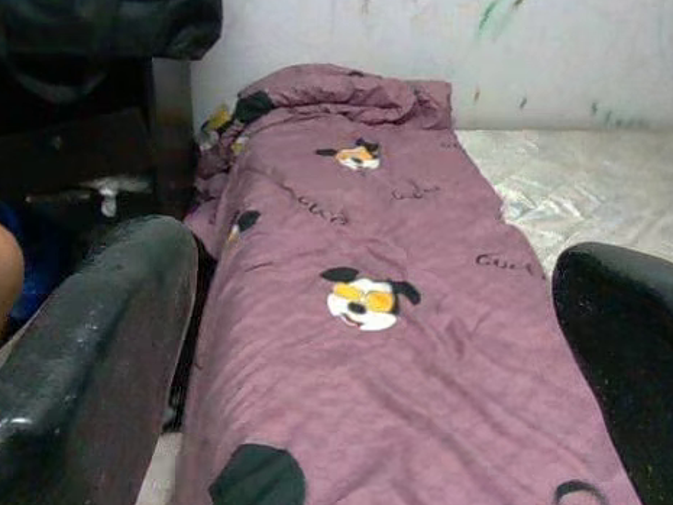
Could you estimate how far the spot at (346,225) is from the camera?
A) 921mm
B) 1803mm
A
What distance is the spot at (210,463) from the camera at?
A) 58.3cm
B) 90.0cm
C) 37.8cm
A
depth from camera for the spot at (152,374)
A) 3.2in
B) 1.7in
A
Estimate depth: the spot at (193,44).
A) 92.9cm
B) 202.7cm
A
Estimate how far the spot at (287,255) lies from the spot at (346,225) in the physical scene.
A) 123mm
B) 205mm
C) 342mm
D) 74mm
A
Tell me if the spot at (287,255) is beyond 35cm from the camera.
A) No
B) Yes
B
